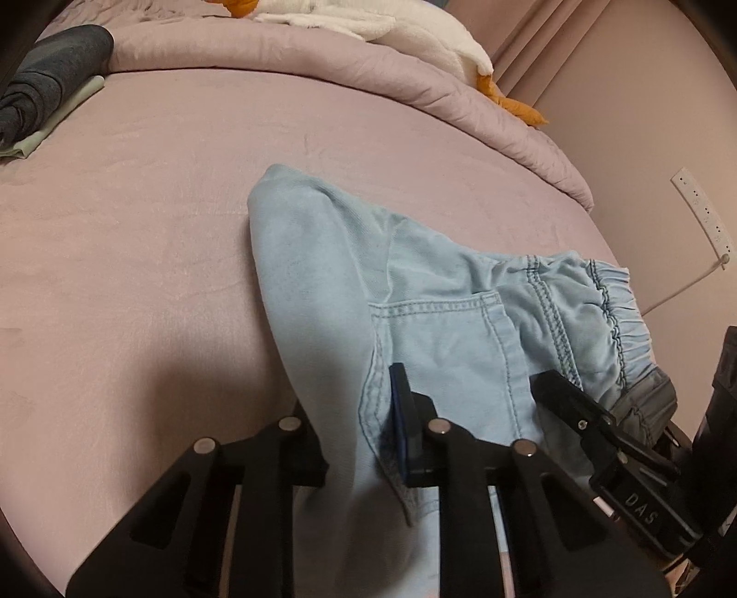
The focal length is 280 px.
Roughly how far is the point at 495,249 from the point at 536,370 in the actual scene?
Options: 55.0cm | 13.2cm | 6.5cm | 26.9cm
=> 13.2cm
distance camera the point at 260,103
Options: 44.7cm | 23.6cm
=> 23.6cm
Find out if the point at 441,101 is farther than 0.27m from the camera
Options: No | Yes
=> Yes
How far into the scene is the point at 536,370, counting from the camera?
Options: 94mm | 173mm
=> 173mm
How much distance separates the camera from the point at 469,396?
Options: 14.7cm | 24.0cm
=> 14.7cm
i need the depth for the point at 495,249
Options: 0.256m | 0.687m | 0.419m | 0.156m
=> 0.256m
